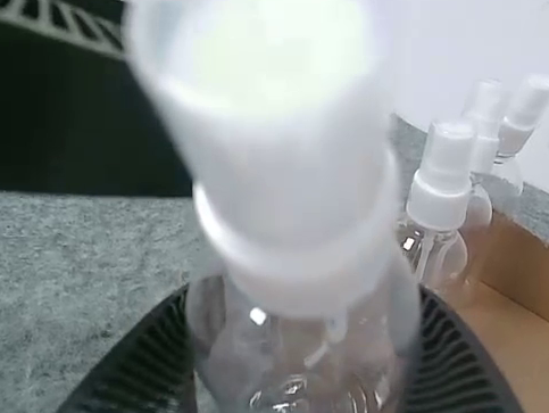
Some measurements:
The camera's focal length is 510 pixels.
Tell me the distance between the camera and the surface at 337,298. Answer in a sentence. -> That's 9.4 centimeters.
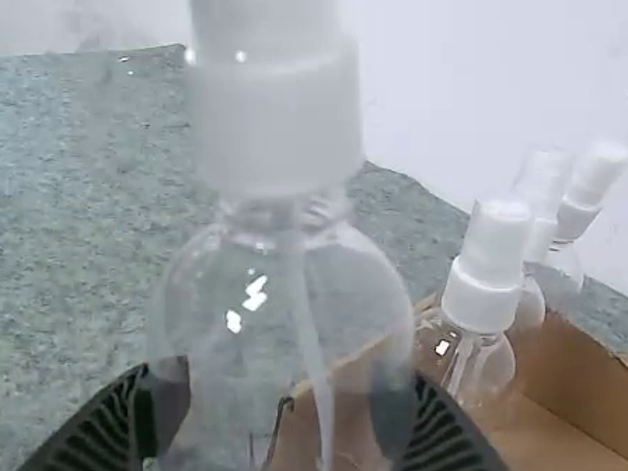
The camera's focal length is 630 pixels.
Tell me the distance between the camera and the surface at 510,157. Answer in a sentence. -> That's 51.2 centimeters.
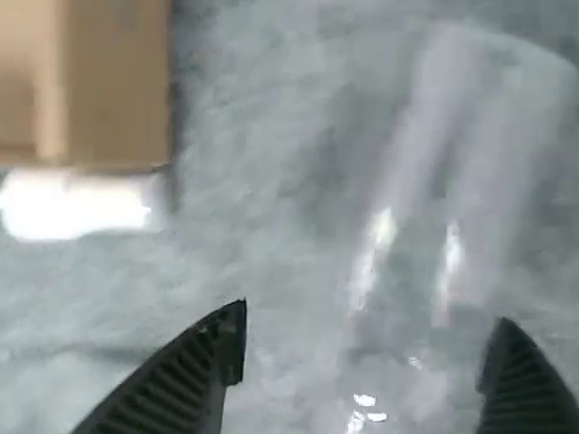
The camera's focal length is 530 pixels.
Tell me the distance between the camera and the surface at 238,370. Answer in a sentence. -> That's 12.2 centimeters.
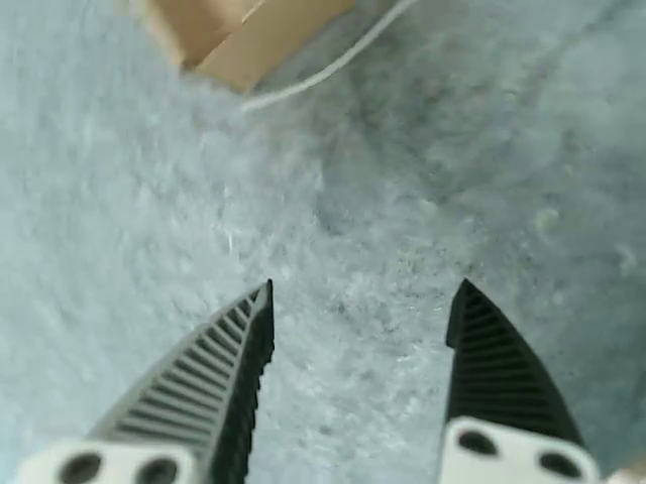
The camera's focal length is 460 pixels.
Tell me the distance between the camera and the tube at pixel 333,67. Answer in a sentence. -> That's 17.3 centimeters.
